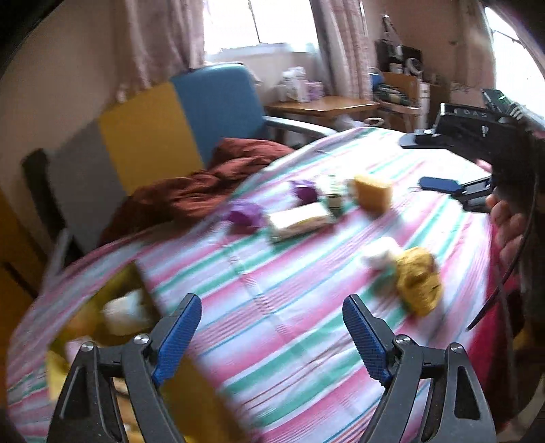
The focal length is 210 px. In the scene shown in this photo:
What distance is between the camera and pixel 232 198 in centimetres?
42.3

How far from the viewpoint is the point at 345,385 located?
0.505 ft

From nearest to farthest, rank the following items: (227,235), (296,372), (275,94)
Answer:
(296,372)
(227,235)
(275,94)

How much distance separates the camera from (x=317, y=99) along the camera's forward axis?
1144mm

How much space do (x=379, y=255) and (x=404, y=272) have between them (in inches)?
1.55

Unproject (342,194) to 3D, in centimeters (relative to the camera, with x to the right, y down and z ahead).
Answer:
(12.1, -7.5, 33.3)

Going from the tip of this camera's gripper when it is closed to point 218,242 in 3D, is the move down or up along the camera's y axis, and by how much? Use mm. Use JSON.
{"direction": "up", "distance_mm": 28}

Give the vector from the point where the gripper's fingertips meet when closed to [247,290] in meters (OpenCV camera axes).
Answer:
(-0.030, 0.031, 0.129)

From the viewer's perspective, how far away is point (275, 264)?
0.932ft

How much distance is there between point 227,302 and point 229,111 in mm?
908

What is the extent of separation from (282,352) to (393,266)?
0.567ft

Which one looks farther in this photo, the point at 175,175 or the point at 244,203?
the point at 175,175

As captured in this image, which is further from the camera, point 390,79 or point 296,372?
point 390,79

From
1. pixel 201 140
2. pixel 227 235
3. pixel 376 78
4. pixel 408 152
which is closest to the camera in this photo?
pixel 227 235

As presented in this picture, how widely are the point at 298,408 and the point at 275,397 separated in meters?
0.026

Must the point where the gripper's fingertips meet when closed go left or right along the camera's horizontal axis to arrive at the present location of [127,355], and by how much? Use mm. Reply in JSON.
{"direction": "left", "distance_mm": 56}

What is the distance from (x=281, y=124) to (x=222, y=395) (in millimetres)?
990

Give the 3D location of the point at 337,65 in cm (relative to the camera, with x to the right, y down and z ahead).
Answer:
(48.8, -128.0, 109.2)

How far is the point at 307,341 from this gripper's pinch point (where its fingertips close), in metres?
0.106

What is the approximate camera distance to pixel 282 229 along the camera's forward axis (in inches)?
12.16

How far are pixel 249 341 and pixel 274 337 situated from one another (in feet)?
0.092

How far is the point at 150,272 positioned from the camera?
1.022 ft

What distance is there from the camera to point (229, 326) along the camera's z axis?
0.225 metres

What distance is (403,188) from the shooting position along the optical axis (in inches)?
14.39

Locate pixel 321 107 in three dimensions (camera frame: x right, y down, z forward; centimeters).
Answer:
(26.4, -68.9, 91.9)

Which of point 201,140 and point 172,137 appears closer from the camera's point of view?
point 172,137

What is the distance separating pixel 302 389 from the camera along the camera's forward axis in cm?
16.0
